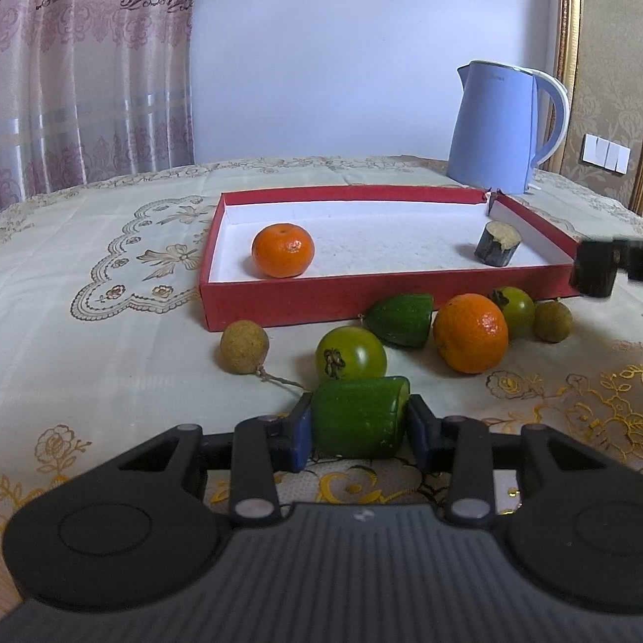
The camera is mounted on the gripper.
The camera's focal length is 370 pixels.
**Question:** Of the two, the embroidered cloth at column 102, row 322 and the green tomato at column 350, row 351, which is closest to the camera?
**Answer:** green tomato

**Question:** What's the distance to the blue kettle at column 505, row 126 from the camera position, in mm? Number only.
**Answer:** 522

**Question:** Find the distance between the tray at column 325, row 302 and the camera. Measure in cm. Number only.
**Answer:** 21.8

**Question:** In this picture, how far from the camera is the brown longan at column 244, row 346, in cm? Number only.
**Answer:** 17.5

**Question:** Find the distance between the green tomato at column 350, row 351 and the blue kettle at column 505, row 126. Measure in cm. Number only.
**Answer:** 54.1

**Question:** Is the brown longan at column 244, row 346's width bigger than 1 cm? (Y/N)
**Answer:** Y

